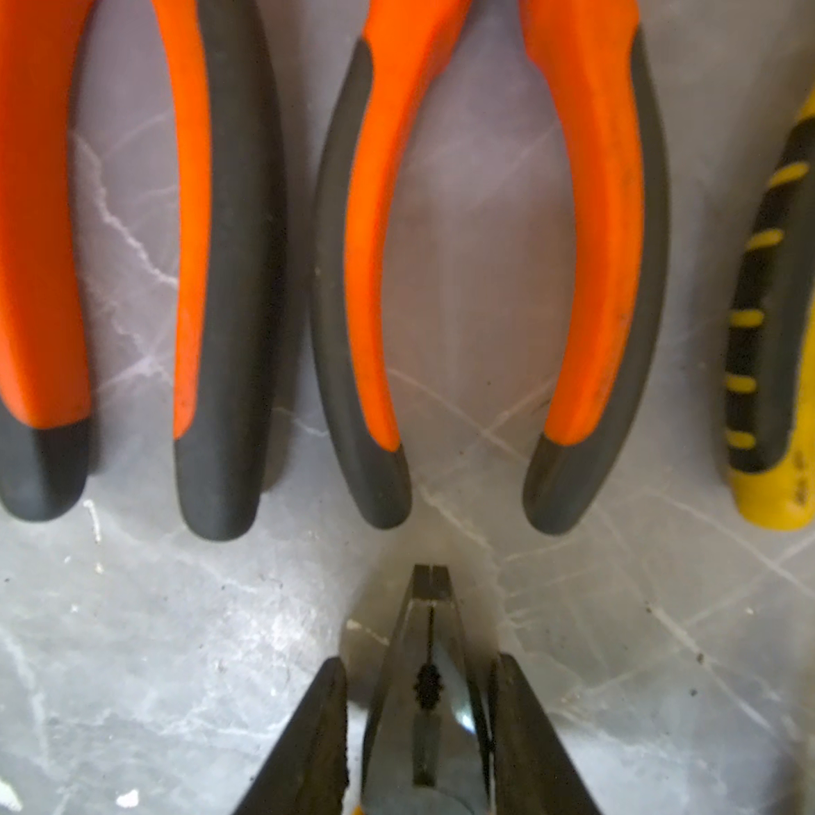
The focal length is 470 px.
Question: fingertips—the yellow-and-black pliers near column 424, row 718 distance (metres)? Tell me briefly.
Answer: Roughly 0.018 m.

